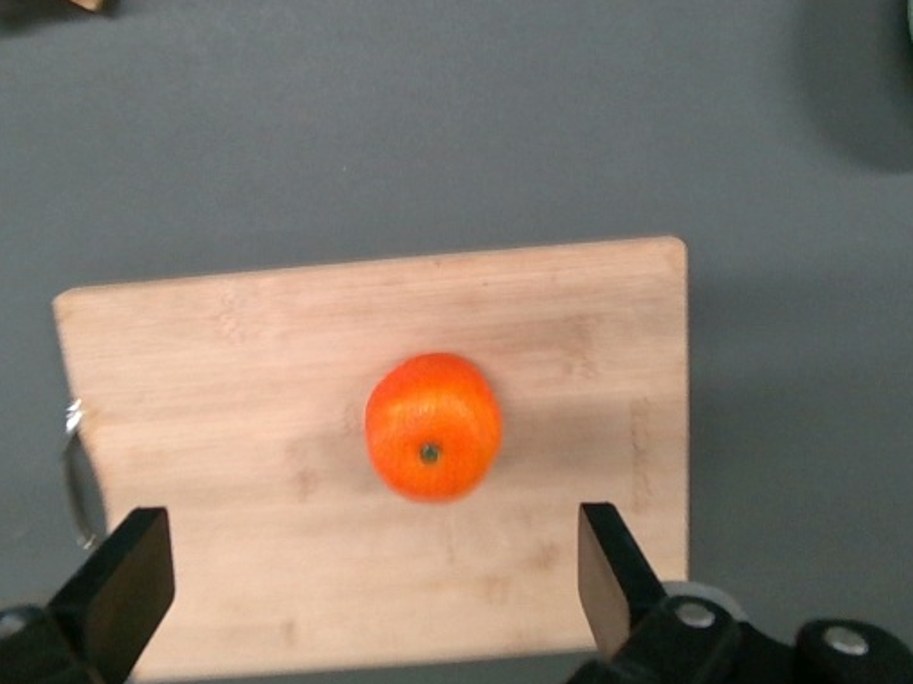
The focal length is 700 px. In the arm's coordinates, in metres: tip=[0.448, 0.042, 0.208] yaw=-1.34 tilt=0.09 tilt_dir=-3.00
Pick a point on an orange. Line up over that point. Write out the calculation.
Orange: at (434, 413)
Spot straight below the gripper: (405, 334)
Offset right in the image ≈ 0.015 m
Offset up in the image ≈ -0.024 m
Image right, in the arm's axes = (cos(yaw), sin(yaw)) = (cos(-1.34), sin(-1.34)) = (0.229, -0.973)
Image up, in the arm's axes = (-sin(yaw), cos(yaw)) = (0.973, 0.229)
Move = offset right · image right + offset up · image up = 0.015 · (0.229, -0.973) + (-0.024) · (0.973, 0.229) = (-0.020, -0.020) m
Goal = tip + move = (0.448, 0.042) + (-0.020, -0.020) = (0.428, 0.022) m
Distance to move = √((-0.020)² + (-0.020)²) = 0.028 m
Already lined up (within 0.02 m)? 0.028 ≥ 0.02, so no
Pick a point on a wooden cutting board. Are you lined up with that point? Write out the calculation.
Wooden cutting board: at (222, 387)
Spot straight below the gripper: (405, 334)
Offset right in the image ≈ -0.099 m
Offset up in the image ≈ -0.028 m
Image right, in the arm's axes = (cos(yaw), sin(yaw)) = (cos(-1.34), sin(-1.34)) = (0.229, -0.973)
Image up, in the arm's axes = (-sin(yaw), cos(yaw)) = (0.973, 0.229)
Move = offset right · image right + offset up · image up = -0.099 · (0.229, -0.973) + (-0.028) · (0.973, 0.229) = (-0.050, 0.090) m
Goal = tip + move = (0.448, 0.042) + (-0.050, 0.090) = (0.398, 0.132) m
Distance to move = √((-0.050)² + 0.090²) = 0.103 m
Lined up (within 0.02 m)? 0.103 ≥ 0.02, so no
